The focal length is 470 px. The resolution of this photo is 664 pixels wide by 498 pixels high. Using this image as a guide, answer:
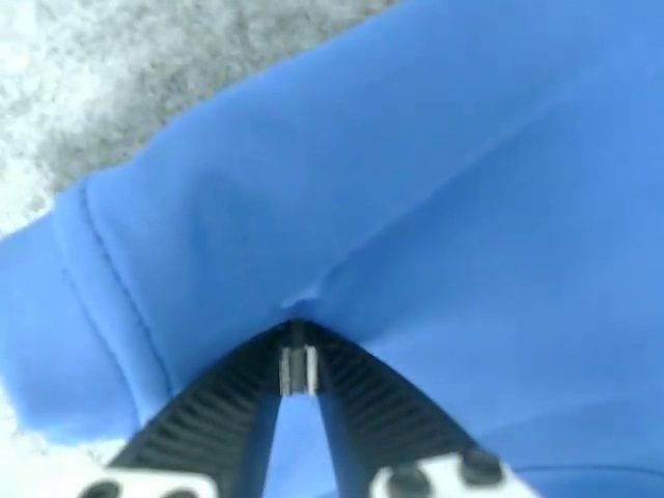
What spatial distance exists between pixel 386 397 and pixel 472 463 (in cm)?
2.2

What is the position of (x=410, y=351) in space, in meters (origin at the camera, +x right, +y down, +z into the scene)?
(0.020, 0.026, 0.119)

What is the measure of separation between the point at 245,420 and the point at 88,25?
0.083 m

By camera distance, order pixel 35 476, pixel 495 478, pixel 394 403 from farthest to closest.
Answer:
pixel 35 476 → pixel 394 403 → pixel 495 478

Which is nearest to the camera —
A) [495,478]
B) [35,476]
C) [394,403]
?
[495,478]

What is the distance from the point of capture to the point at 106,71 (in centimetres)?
9.5

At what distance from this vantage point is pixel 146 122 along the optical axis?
10.0cm

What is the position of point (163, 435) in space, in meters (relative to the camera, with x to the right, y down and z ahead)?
(-0.031, 0.034, 0.087)

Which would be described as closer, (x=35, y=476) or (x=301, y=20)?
(x=301, y=20)

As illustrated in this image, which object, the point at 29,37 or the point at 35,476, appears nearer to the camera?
the point at 29,37

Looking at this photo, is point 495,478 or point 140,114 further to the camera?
point 140,114

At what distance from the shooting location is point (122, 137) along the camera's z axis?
0.330 ft

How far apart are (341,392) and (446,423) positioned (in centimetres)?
2.2

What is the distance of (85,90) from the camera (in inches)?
3.81

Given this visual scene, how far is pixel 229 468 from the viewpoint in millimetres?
80

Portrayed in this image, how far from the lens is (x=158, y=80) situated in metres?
0.096

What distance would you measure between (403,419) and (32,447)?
0.106m

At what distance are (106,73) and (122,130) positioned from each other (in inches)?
0.45

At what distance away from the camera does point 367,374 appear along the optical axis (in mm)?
102

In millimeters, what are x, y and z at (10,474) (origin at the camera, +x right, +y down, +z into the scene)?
(-91, 64, 132)

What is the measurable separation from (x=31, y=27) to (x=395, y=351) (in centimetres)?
10.6

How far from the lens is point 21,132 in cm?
10.0

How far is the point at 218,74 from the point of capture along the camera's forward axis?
0.095m
